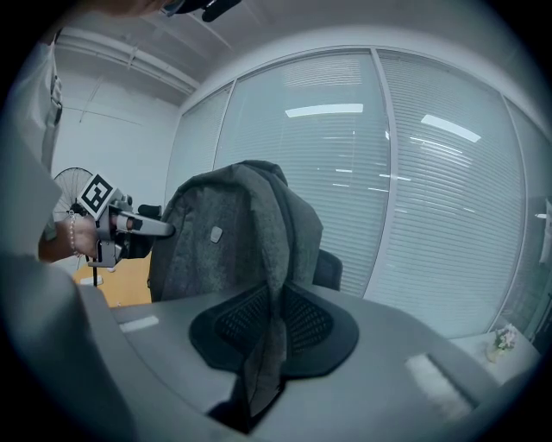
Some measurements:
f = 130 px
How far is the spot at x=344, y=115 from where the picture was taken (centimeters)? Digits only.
48.2
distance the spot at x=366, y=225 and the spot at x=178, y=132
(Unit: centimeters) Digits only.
218.8
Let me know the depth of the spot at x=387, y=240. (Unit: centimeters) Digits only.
42.2
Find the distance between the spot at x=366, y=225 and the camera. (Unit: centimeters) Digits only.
46.8
